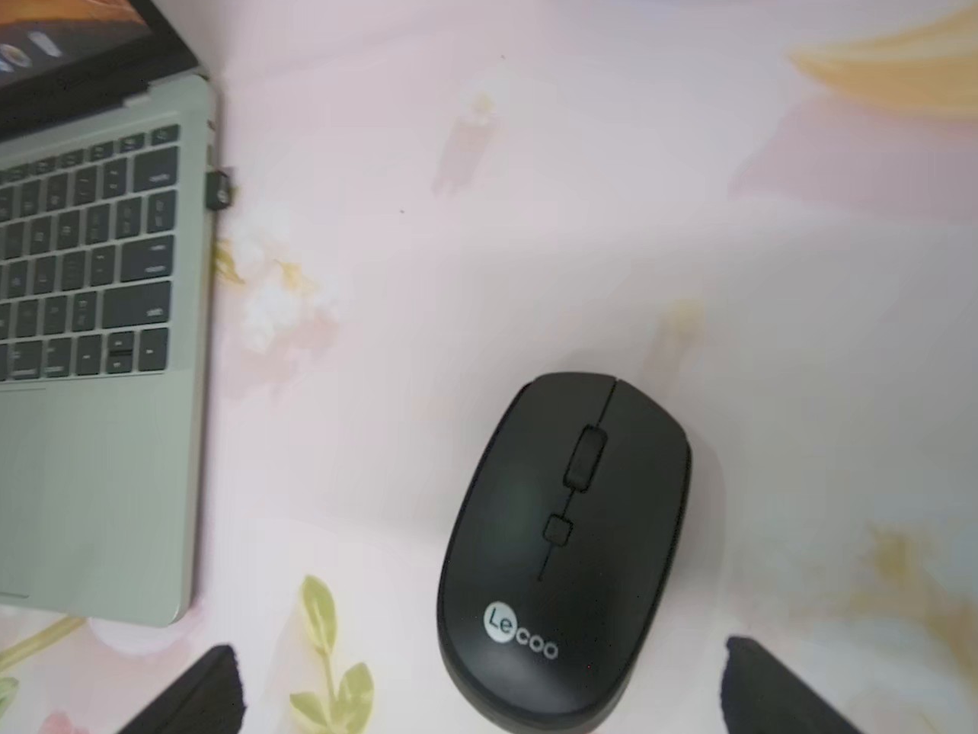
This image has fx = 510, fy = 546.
Is the black mouse at [561, 559] inside 9.6 cm of the manipulator's finger tips? Yes or no?
Answer:
yes
Quick one: is the wireless mouse receiver at [220, 189] leftward of the tool tip? Yes or no?
Answer:
yes
How far should the end effector advance along its axis to be level with the wireless mouse receiver at [220, 189]? Give it in centimeters. A rough figure will do.
Answer:
16 cm
Is the wireless mouse receiver at [220, 189] higher or lower than the gripper's aim point in the wrist camera, and by what distance? Give it in centimeters. A rough figure will do.
Answer:
6 cm up
